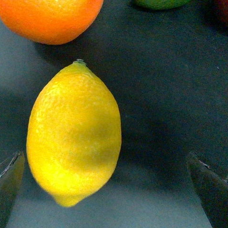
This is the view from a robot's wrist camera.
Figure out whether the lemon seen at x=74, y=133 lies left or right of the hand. left
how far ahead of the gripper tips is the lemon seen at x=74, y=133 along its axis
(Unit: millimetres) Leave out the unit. 10
